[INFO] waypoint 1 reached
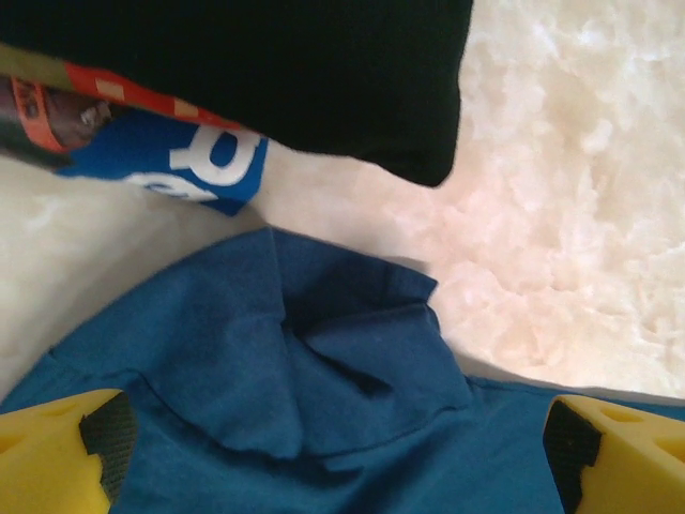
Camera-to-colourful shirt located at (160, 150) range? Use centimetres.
14.3 cm.
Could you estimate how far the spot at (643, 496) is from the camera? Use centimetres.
6.6 cm.
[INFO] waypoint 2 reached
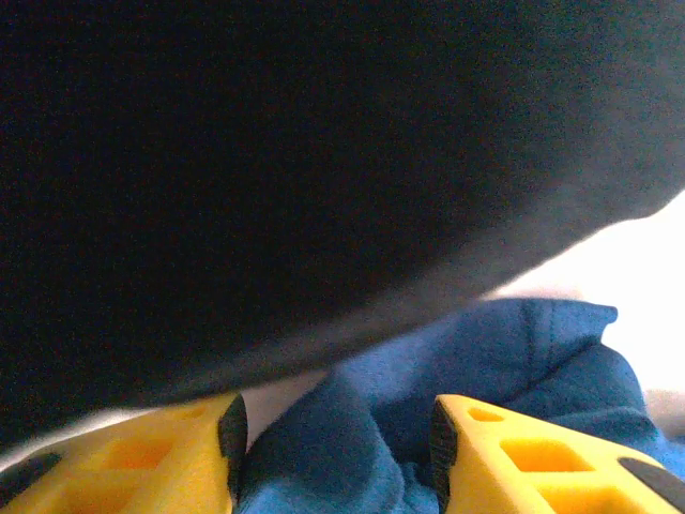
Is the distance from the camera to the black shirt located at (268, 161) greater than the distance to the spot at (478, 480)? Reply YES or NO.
YES.
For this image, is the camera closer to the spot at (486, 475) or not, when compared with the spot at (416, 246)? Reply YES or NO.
YES.
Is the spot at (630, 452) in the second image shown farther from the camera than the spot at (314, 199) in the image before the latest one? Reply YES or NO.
NO.
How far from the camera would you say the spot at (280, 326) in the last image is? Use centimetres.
11.6 cm.
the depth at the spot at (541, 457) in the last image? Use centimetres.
7.3 cm.
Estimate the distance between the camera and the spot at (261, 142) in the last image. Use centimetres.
10.7 cm.
